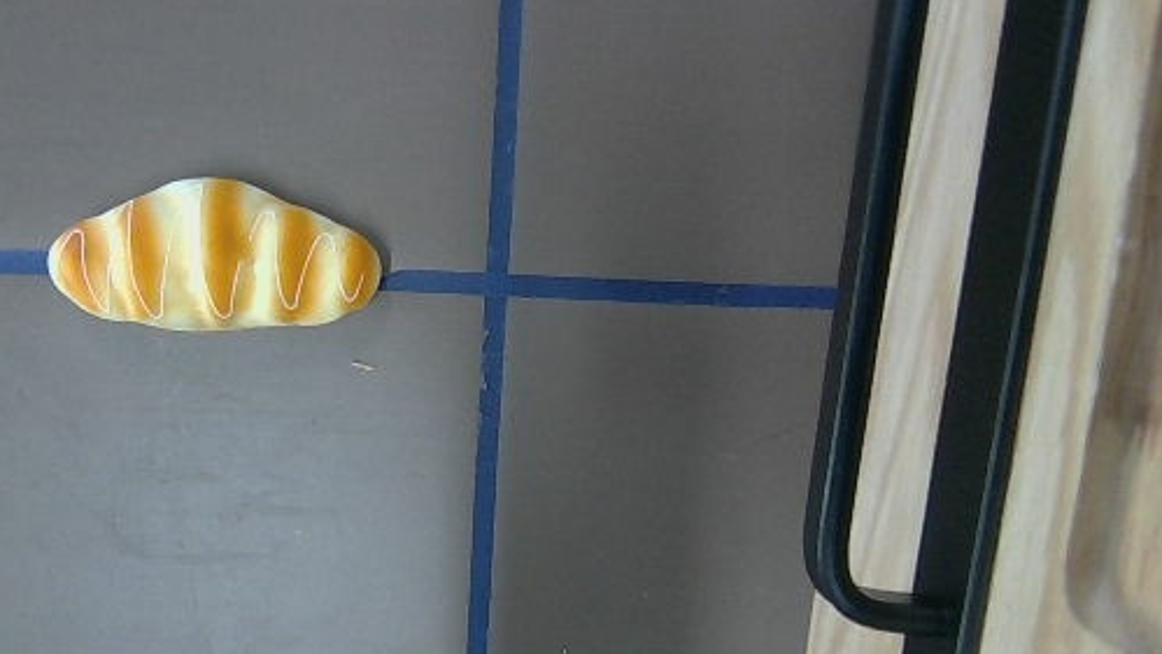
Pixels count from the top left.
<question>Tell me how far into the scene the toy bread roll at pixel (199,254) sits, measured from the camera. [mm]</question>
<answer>around 393 millimeters</answer>
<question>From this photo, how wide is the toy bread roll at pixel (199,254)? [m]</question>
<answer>around 0.05 meters</answer>
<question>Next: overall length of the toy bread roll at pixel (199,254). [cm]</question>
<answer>around 12 centimeters</answer>
